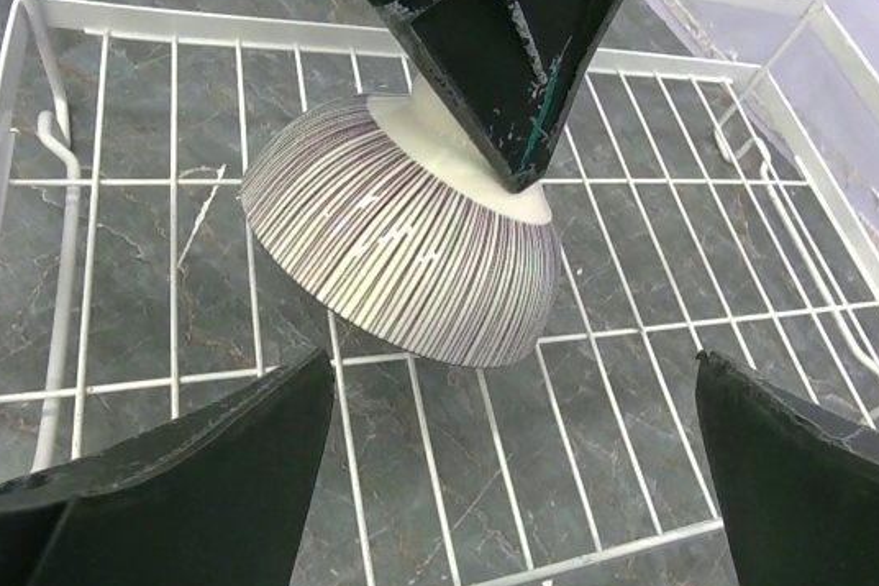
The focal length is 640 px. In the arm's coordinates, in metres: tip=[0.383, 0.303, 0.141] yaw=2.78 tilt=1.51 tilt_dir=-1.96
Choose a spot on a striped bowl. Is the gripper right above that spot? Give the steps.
Striped bowl: pixel (373, 199)
Spot straight below the gripper: (395, 518)
Gap right in the image ≈ -0.037 m
Gap up in the image ≈ 0.048 m
Image right, in the arm's axes = (cos(yaw), sin(yaw)) = (cos(2.78), sin(2.78)) = (-0.935, 0.354)
Image up, in the arm's axes = (-sin(yaw), cos(yaw)) = (-0.354, -0.935)
Move = gap right × image right + gap up × image up = -0.037 × (-0.935, 0.354) + 0.048 × (-0.354, -0.935) = (0.018, -0.058) m
New position = tip + move = (0.383, 0.303) + (0.018, -0.058) = (0.401, 0.245) m
Length of the move = √(0.018² + (-0.058)²) = 0.061 m
Lined up (within 0.02 m)? 0.061 ≥ 0.02, so no
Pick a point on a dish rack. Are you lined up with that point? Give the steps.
Dish rack: pixel (845, 347)
Spot straight below the gripper: (395, 518)
Gap right in the image ≈ 0.260 m
Gap up in the image ≈ 0.124 m
Image right, in the arm's axes = (cos(yaw), sin(yaw)) = (cos(2.78), sin(2.78)) = (-0.935, 0.354)
Image up, in the arm's axes = (-sin(yaw), cos(yaw)) = (-0.354, -0.935)
Move = gap right × image right + gap up × image up = 0.260 × (-0.935, 0.354) + 0.124 × (-0.354, -0.935) = (-0.287, -0.024) m
New position = tip + move = (0.383, 0.303) + (-0.287, -0.024) = (0.096, 0.279) m
Length of the move = √((-0.287)² + (-0.024)²) = 0.288 m
Lined up (within 0.02 m)? 0.288 ≥ 0.02, so no
